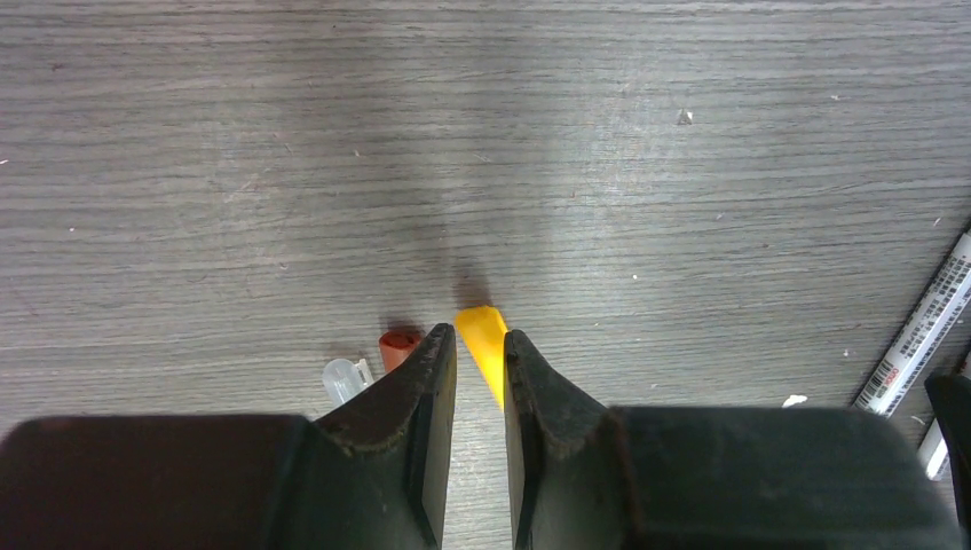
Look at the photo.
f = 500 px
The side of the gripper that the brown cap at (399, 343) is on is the left.
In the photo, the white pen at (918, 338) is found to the right of the gripper.
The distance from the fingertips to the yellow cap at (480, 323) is 0.4 in.
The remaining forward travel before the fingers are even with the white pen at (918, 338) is 0.6 in.
